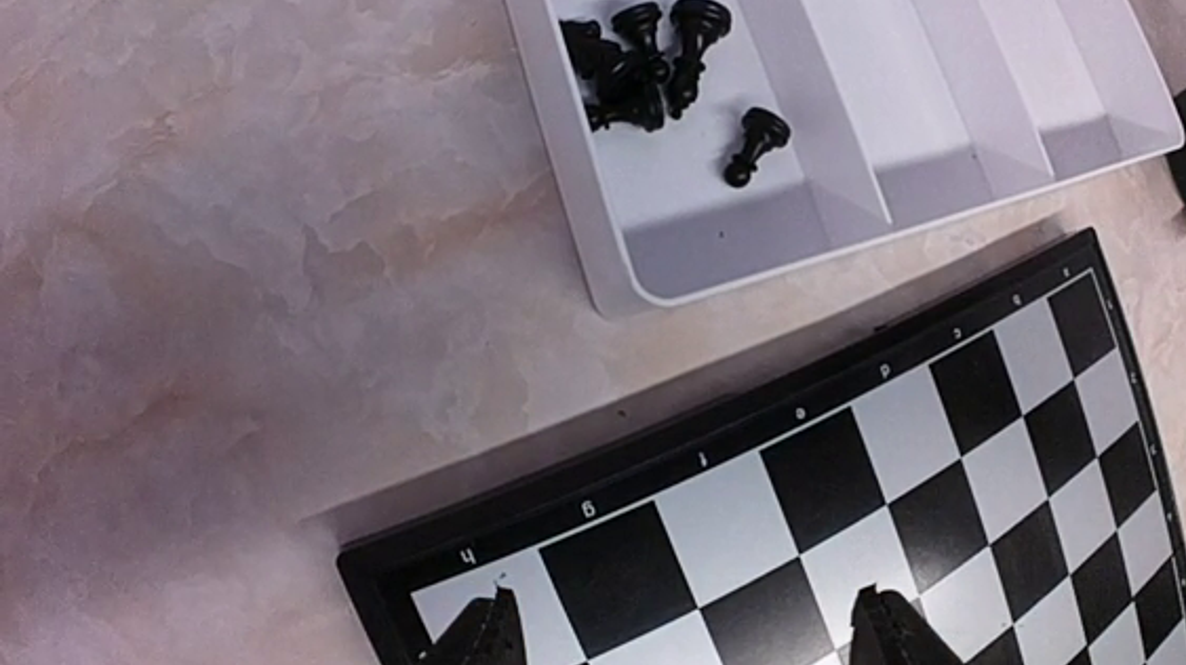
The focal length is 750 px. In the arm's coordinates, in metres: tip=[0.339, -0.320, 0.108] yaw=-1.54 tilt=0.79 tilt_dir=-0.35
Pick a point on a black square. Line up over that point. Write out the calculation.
Black square: pixel (616, 575)
Spot straight below the gripper: (562, 559)
Gap right in the image ~ 0.013 m
Gap up in the image ~ -0.004 m
Image right, in the arm's axes = (cos(yaw), sin(yaw)) = (cos(-1.54), sin(-1.54)) = (0.031, -1.000)
Image up, in the arm's axes = (-sin(yaw), cos(yaw)) = (1.000, 0.031)
Move = gap right * image right + gap up * image up = 0.013 * (0.031, -1.000) + (-0.004) * (1.000, 0.031) = (-0.004, -0.013) m
Target = tip + move = (0.339, -0.320) + (-0.004, -0.013) = (0.335, -0.333) m
Distance to move = sqrt((-0.004)**2 + (-0.013)**2) = 0.014 m
Already lined up (within 0.02 m)? 0.014 < 0.02, so yes
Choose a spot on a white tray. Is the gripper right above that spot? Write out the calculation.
White tray: pixel (938, 30)
Spot straight below the gripper: (562, 559)
Gap right in the image ~ 0.141 m
Gap up in the image ~ 0.179 m
Image right, in the arm's axes = (cos(yaw), sin(yaw)) = (cos(-1.54), sin(-1.54)) = (0.031, -1.000)
Image up, in the arm's axes = (-sin(yaw), cos(yaw)) = (1.000, 0.031)
Move = gap right * image right + gap up * image up = 0.141 * (0.031, -1.000) + 0.179 * (1.000, 0.031) = (0.183, -0.135) m
Target = tip + move = (0.339, -0.320) + (0.183, -0.135) = (0.522, -0.455) m
Distance to move = sqrt(0.183**2 + (-0.135)**2) = 0.227 m
Lined up (within 0.02 m)? 0.227 >= 0.02, so no
